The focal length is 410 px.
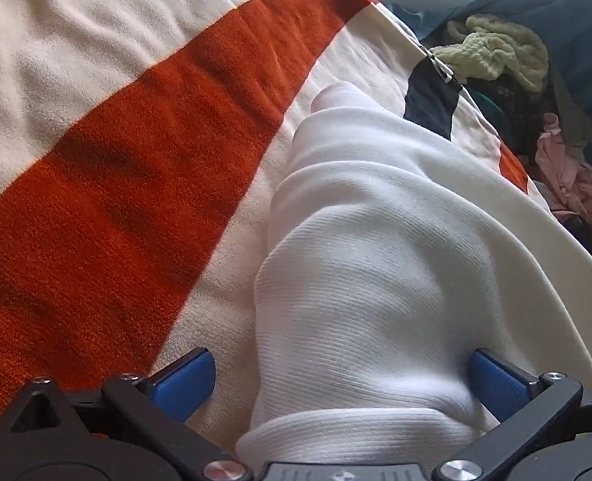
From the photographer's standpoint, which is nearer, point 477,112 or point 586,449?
point 586,449

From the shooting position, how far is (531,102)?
1235 mm

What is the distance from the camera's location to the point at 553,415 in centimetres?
6.9

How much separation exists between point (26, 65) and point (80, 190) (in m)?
0.08

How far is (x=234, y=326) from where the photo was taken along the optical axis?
183 mm

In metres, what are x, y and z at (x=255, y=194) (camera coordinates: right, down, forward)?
(-0.023, -0.026, 0.230)

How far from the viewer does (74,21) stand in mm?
184

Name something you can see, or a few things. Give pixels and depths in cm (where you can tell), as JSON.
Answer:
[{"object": "white ribbed garment", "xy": [395, 258]}, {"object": "bed blanket", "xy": [68, 182], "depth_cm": 15.5}]

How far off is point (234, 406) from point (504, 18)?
165.5 centimetres

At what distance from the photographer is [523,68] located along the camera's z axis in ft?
3.93

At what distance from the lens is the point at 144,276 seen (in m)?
0.16

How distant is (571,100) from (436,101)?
124.1cm

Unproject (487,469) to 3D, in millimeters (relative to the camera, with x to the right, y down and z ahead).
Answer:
(32, 40, 57)

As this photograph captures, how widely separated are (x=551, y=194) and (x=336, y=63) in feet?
3.87

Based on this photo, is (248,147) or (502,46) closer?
(248,147)

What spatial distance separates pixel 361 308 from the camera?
4.78 inches

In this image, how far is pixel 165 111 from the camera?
0.682 ft

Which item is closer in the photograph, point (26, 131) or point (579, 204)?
point (26, 131)
